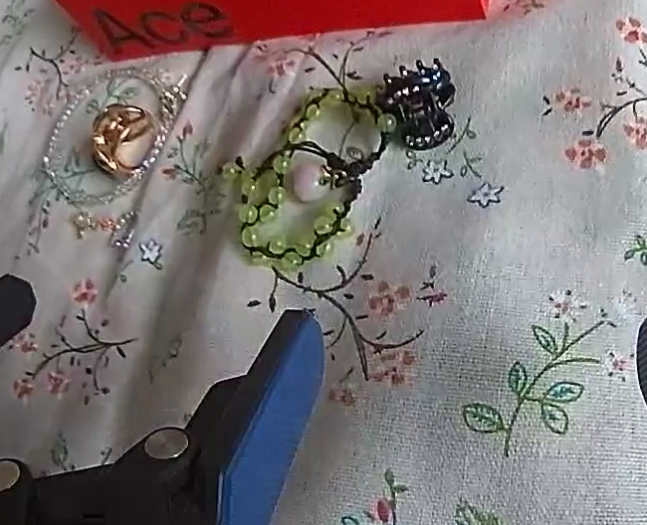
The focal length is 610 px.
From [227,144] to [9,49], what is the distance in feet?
0.61

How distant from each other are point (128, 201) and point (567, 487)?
181mm

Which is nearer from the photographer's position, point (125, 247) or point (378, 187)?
point (378, 187)

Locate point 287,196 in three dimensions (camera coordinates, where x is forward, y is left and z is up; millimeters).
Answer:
(188, 11, 20)

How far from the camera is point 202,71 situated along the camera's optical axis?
0.787 feet

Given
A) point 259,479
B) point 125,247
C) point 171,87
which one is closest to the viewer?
point 259,479

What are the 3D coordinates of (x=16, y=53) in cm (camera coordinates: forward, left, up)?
(29.3, 17.6, 10.3)

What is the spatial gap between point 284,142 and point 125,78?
0.348 feet

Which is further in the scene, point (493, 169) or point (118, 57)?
point (118, 57)

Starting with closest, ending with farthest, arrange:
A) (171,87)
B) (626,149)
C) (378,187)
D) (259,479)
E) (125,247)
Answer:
(259,479), (626,149), (378,187), (125,247), (171,87)

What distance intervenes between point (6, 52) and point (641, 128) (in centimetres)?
32.1

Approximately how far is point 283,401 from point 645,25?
0.510 feet

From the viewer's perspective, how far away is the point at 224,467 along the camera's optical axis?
0.08 metres

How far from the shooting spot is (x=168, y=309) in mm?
199

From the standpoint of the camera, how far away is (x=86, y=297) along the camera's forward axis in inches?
8.59

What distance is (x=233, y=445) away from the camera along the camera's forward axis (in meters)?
0.09

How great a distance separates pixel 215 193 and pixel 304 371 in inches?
4.37

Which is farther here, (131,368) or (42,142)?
(42,142)

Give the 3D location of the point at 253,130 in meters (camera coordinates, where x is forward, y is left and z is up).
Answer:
(0.206, 0.025, 0.044)

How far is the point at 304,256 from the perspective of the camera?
0.584 ft

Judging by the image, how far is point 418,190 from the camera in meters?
0.17

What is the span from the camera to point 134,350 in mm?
199

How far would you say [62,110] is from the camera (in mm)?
268
